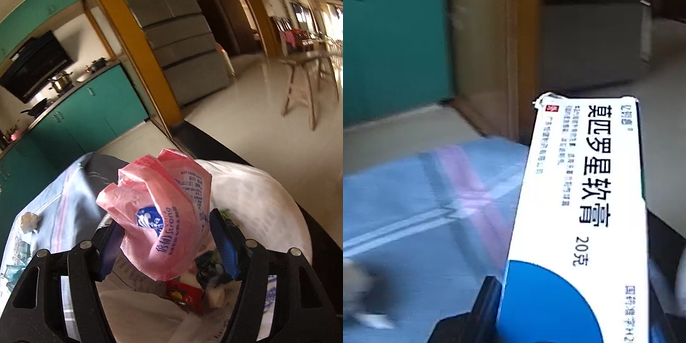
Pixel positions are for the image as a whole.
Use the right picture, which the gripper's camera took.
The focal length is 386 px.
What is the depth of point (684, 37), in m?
3.458
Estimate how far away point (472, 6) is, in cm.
133.1
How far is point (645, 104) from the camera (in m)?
1.898
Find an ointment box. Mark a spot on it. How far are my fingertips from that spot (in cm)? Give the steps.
Where the fingertips would meet: pixel (564, 291), depth ≈ 13.1 cm
Ointment box: pixel (580, 271), depth ≈ 10.6 cm
Ahead = object depth − fingertip depth = 10.6 − 13.1 = -2.5 cm
Right of the fingertips ≈ 0.5 cm
Down from the fingertips ≈ -1.2 cm
Distance = √(ahead² + right² + down²) = √((-2.5)² + 0.5² + (-1.2)²) = 2.8 cm
